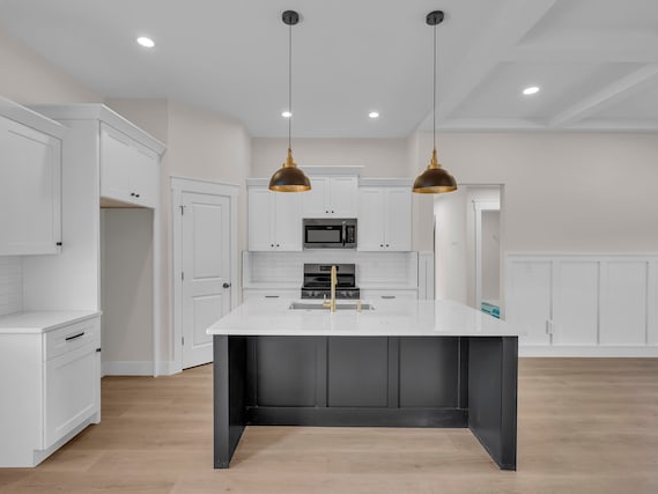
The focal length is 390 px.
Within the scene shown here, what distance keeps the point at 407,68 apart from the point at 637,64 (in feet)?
6.52

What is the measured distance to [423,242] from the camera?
512cm

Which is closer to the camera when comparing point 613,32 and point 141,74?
point 613,32

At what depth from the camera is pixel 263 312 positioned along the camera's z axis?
282 cm

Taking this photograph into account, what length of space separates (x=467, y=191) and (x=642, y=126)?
2.47 meters

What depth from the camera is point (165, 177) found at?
4128 millimetres

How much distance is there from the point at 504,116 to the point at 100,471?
5.23m

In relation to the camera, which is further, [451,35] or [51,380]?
[451,35]

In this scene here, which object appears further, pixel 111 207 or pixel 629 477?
pixel 111 207

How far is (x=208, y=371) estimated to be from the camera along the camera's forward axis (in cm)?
426

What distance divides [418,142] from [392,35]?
2239 millimetres

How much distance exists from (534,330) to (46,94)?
5710 mm

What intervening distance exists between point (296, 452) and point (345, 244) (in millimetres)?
3014

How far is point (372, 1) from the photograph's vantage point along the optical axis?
100 inches

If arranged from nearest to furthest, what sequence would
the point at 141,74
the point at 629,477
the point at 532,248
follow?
the point at 629,477 → the point at 141,74 → the point at 532,248

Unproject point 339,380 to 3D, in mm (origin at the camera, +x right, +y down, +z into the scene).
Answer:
(77, 996, 2939)

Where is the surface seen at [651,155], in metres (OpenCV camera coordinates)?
(4.06, -1.15, 5.01)

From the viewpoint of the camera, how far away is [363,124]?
16.4 feet

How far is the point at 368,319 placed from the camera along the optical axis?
8.54 feet

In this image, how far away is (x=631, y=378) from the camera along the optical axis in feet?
13.5

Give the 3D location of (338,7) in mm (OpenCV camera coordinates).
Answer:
(60, -1585, 2599)

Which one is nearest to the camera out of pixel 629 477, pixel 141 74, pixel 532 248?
pixel 629 477

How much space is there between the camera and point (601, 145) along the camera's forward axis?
500 centimetres
